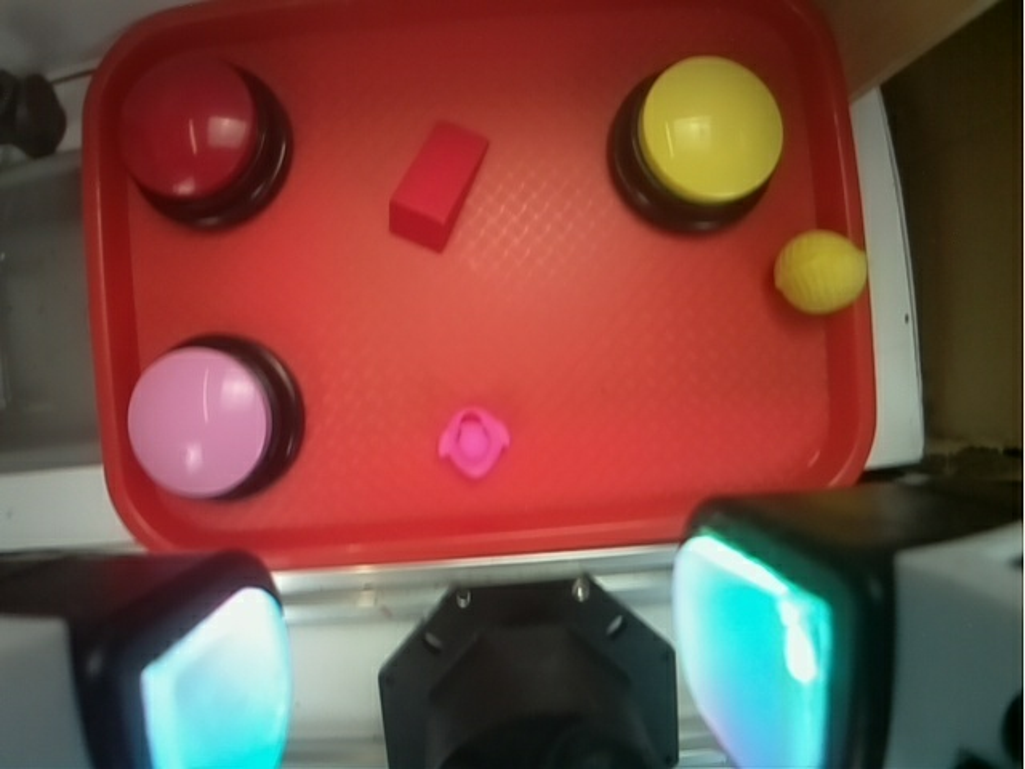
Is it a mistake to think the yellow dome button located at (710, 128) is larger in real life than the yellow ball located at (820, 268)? no
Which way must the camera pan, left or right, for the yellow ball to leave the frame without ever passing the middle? left
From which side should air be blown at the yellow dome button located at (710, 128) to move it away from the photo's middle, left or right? left
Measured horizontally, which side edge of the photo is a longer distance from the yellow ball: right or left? left
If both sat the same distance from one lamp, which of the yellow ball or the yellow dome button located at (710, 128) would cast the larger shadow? the yellow dome button
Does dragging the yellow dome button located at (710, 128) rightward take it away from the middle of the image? yes
